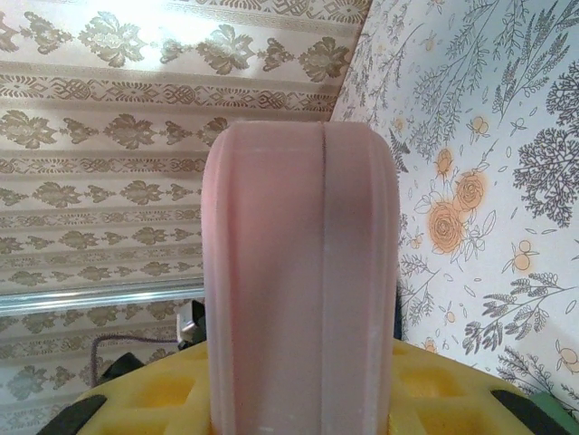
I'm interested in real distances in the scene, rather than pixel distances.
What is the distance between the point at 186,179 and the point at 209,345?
0.610m

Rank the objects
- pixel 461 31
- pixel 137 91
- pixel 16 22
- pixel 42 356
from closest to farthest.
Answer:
pixel 461 31 < pixel 16 22 < pixel 137 91 < pixel 42 356

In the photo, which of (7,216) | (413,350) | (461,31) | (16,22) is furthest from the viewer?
(7,216)

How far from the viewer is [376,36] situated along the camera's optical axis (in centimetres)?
40.1

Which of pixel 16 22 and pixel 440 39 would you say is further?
pixel 16 22

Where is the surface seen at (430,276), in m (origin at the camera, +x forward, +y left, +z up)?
(0.329, -0.129, -0.056)

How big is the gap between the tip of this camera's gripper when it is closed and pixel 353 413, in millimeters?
35

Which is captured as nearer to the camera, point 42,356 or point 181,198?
point 181,198

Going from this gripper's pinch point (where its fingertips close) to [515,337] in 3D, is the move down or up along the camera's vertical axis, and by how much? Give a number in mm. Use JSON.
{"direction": "down", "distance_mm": 48}

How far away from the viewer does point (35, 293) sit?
2.715 ft

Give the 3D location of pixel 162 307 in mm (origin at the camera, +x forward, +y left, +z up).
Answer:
(901, 332, -231)

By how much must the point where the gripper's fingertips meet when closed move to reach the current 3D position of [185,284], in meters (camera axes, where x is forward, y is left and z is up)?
(0.824, 0.280, -0.138)

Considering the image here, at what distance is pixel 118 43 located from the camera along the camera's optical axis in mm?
426

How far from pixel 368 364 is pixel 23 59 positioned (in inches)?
21.02

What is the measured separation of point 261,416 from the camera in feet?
0.200

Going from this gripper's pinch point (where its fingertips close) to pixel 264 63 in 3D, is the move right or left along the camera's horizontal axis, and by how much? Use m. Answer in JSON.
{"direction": "left", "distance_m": 0.039}

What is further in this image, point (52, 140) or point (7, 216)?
point (7, 216)

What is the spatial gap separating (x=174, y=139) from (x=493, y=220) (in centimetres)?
46.7

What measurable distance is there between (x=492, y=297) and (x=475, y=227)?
54 millimetres

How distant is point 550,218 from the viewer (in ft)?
0.712

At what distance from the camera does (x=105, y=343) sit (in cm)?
82.1

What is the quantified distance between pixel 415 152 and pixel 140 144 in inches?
16.49

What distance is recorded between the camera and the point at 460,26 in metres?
0.281

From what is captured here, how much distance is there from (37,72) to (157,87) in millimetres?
140

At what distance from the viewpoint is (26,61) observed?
42.0cm

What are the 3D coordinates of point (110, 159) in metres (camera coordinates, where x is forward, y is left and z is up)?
(0.564, 0.292, 0.093)

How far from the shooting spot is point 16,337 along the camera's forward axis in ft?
2.587
